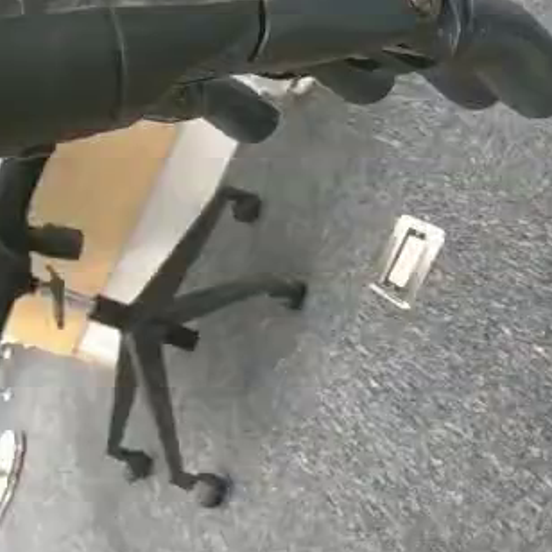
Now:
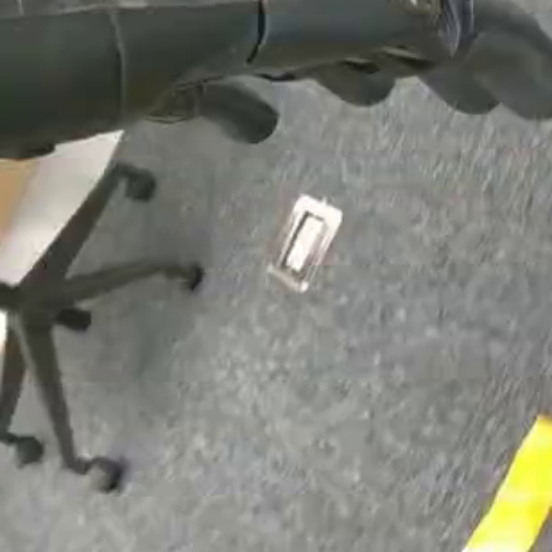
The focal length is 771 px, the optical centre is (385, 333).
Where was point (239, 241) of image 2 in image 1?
[341, 259]
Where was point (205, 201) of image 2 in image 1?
[309, 221]
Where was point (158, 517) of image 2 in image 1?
[260, 533]
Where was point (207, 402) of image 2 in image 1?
[309, 420]
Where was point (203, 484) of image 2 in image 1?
[304, 502]
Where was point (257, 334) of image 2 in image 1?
[359, 352]
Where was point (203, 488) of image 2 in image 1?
[304, 506]
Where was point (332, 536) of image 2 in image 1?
out of view
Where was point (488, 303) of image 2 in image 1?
out of view
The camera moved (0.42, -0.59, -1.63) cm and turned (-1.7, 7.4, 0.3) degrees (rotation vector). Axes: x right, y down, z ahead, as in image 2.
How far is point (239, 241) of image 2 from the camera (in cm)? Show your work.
Same point in image 1: (341, 259)
Lens distortion: small
Without the rotation = (341, 259) rotated by (1.7, -7.4, -0.3) degrees = (239, 235)
Shift in y = 235 - 241 = -6 px, too small to triangulate
Depth by eye ≈ 121.0 cm
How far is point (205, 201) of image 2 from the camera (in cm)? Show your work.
Same point in image 1: (309, 221)
Lens distortion: small
Without the rotation = (309, 221) rotated by (1.7, -7.4, -0.3) degrees = (205, 195)
Shift in y = 195 - 201 = -6 px, too small to triangulate
Depth by eye ≈ 130.9 cm
